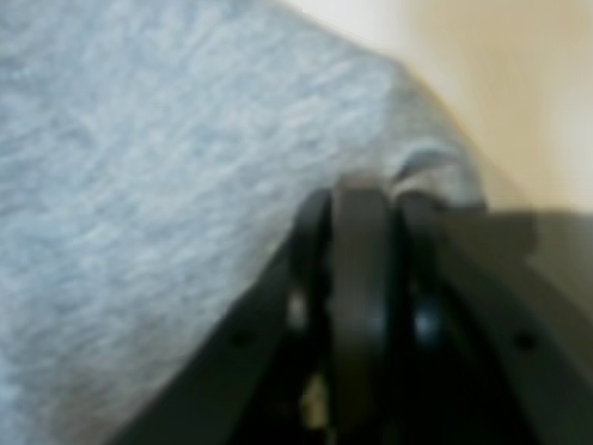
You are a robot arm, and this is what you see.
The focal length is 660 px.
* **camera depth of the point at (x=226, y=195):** 13.5 cm
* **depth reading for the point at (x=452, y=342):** 8.7 cm
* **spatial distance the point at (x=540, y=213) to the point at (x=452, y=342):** 3.9 cm
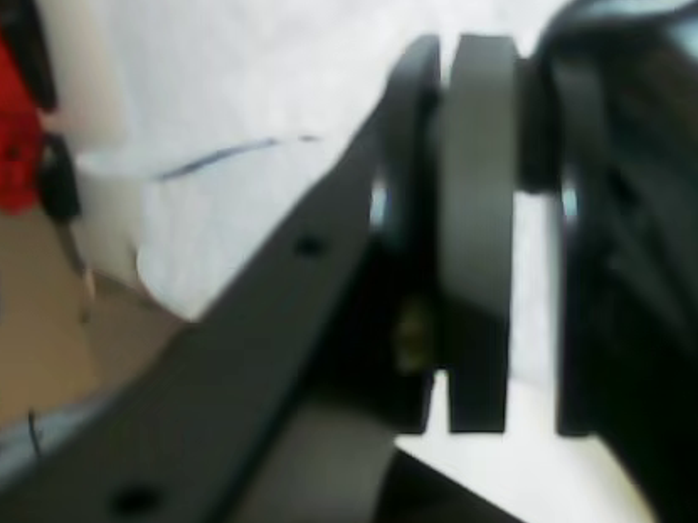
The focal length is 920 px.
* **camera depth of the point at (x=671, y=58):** 10.4 cm
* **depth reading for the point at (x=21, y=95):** 196.4 cm
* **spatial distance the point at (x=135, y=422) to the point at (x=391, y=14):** 14.2 cm
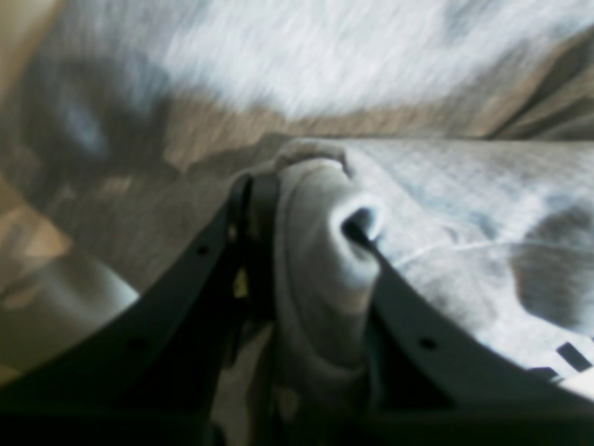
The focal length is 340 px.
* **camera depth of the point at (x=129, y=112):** 12.1 cm
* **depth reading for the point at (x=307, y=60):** 13.0 cm
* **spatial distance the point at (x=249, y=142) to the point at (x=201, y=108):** 2.1 cm
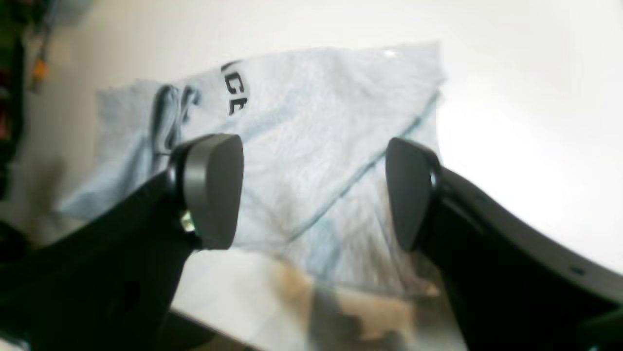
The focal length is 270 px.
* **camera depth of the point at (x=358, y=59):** 20.3 cm
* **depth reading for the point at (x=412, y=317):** 18.3 cm
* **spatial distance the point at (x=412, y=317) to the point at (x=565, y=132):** 14.9 cm
